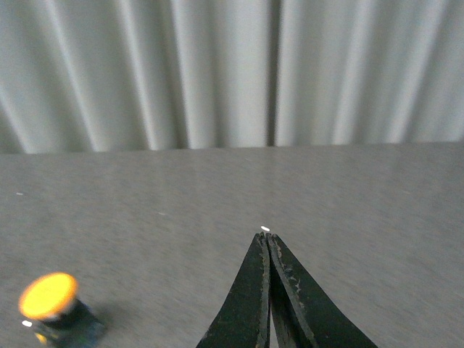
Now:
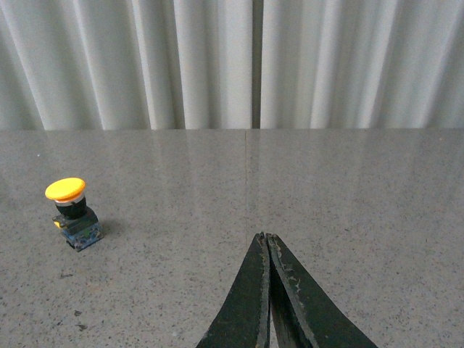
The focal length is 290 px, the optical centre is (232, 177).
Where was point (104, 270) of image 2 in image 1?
out of view
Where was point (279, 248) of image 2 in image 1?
on the gripper
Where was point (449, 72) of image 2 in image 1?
out of view
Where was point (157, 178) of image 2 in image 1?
[165, 229]
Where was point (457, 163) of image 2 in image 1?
out of view
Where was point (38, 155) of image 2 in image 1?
[19, 193]
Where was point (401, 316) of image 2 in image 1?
out of view
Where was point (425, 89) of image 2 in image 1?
out of view
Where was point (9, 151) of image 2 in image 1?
out of view
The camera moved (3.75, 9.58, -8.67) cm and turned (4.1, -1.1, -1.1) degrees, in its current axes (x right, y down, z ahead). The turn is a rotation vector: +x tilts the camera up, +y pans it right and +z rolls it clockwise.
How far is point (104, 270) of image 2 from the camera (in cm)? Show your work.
In image 1: out of view, so can't triangulate
Estimated depth ≈ 30.9 cm
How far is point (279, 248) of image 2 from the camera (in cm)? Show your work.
In image 1: it moves with the camera, so can't triangulate
Estimated depth ≈ 8.7 cm
